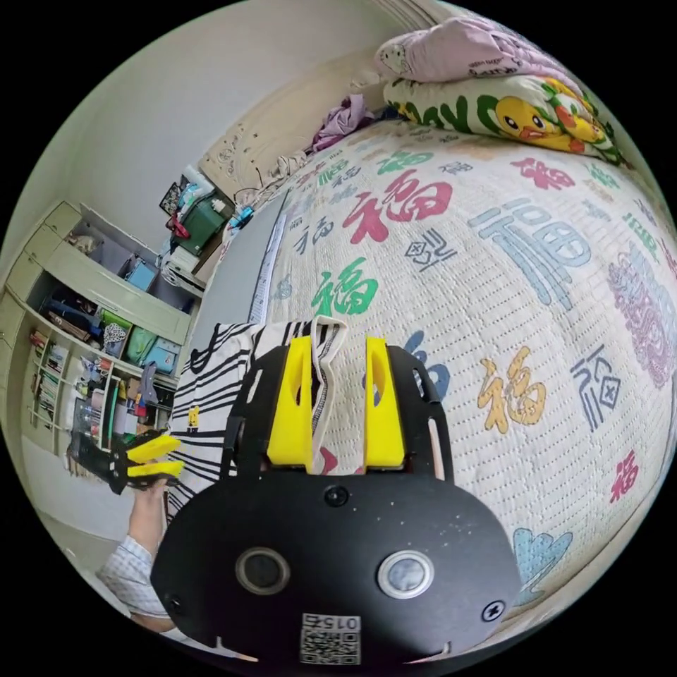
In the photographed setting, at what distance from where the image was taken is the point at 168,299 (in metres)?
2.554

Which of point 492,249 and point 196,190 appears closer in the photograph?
point 492,249

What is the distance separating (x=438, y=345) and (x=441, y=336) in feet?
0.039

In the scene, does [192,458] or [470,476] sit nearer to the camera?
[470,476]

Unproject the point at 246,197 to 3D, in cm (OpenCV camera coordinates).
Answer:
(-80.3, -128.0, 138.4)

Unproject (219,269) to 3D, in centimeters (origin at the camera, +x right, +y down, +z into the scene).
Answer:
(-74.3, -46.3, 108.4)

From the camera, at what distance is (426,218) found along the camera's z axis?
318mm

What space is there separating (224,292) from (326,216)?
55.1cm

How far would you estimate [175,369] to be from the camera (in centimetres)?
229.6

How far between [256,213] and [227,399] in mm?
1397

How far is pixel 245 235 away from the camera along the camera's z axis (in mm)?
1035

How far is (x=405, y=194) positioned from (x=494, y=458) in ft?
1.733

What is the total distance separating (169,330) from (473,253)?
3.416 metres

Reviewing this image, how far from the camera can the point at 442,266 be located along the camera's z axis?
0.865ft

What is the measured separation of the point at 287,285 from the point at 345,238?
0.185 m

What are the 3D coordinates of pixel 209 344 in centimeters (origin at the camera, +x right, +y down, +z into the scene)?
(-43.7, 0.8, 59.8)

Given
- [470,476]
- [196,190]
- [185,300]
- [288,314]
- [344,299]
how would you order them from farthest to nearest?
[185,300] > [196,190] > [288,314] > [344,299] > [470,476]

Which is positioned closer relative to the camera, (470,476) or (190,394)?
(470,476)

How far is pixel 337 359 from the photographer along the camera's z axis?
0.305m

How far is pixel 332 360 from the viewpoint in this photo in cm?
30.8

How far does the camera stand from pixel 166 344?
7.663ft

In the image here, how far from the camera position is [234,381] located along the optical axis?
0.447 meters

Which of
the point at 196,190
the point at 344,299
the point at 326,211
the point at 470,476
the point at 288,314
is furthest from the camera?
the point at 196,190
